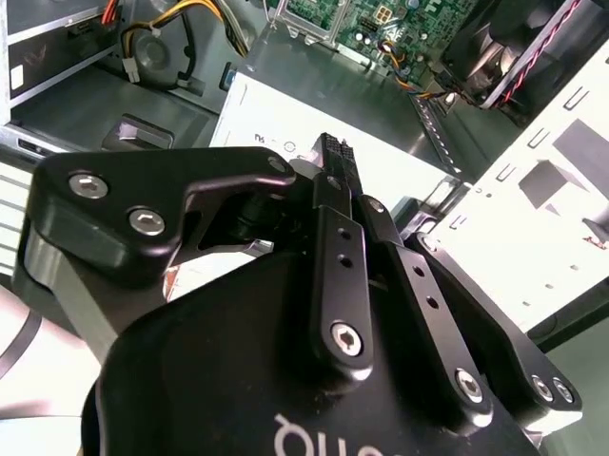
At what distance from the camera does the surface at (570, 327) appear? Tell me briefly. It's 178.1 cm away.
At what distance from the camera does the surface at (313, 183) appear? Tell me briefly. It's 12.9 cm away.
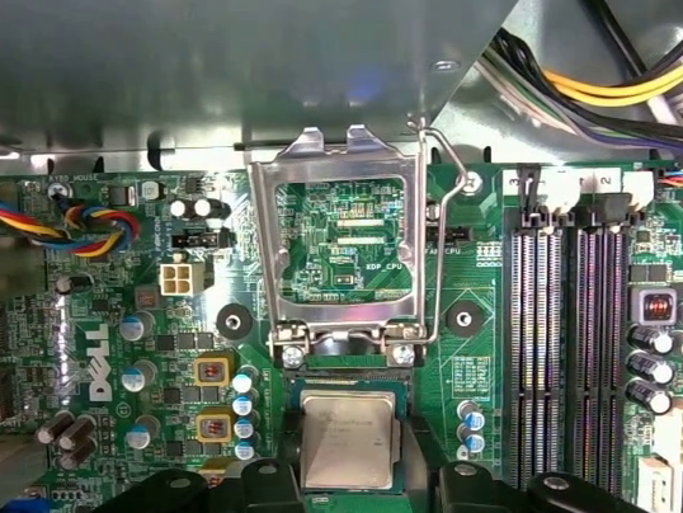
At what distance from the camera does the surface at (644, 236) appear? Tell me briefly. It's 16.1 cm away.
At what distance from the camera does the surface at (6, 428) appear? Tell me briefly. It's 16.8 cm away.
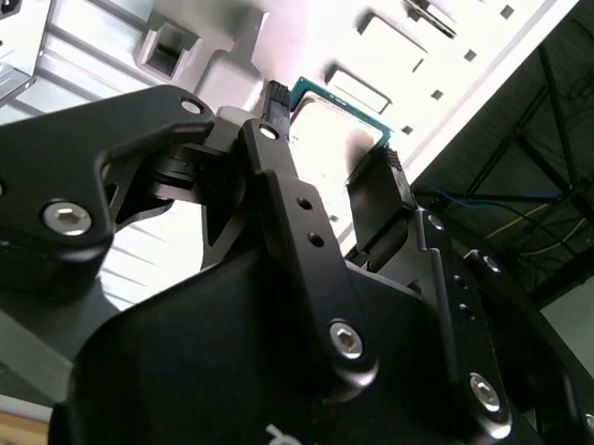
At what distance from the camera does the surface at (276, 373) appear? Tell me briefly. It's 6.6 cm away.
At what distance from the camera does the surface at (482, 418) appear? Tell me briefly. It's 7.0 cm away.
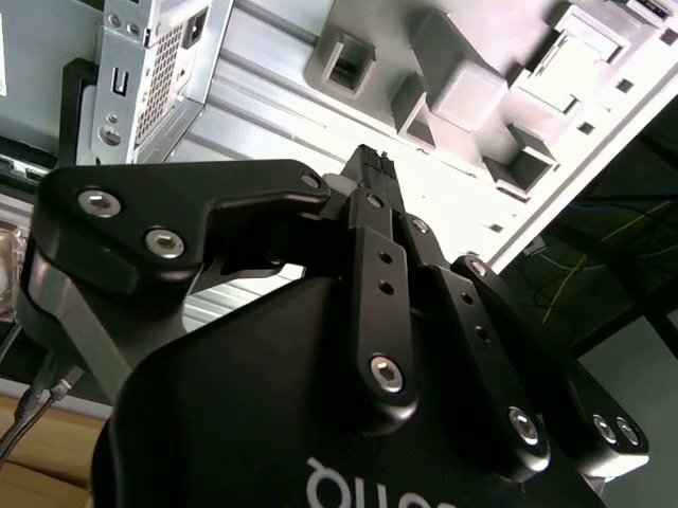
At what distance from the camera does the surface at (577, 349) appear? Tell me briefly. It's 178.9 cm away.
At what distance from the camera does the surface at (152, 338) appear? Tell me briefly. It's 7.3 cm away.
